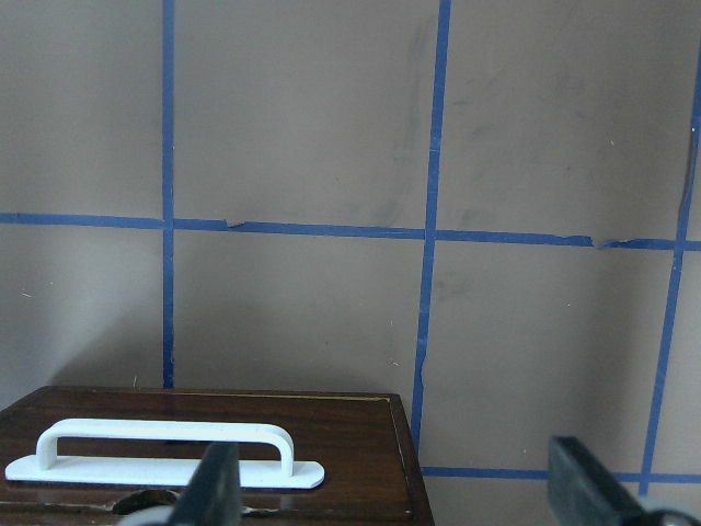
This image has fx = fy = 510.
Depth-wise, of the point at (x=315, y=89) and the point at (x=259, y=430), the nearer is the point at (x=259, y=430).
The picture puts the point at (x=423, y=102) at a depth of 45.9 centimeters.
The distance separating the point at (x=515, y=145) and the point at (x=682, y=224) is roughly 17.9 centimeters.
